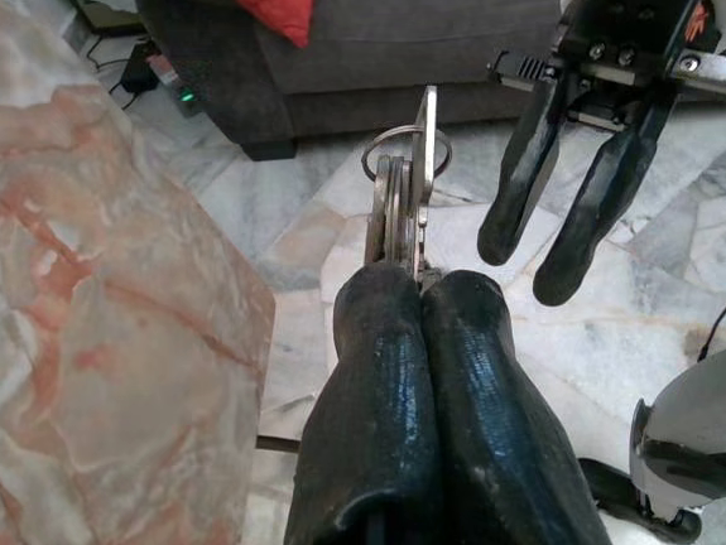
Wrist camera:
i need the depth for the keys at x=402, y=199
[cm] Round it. 12cm.
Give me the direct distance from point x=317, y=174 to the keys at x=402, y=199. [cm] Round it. 116cm.
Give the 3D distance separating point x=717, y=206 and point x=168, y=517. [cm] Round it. 113cm.
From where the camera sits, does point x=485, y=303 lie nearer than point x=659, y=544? Yes.
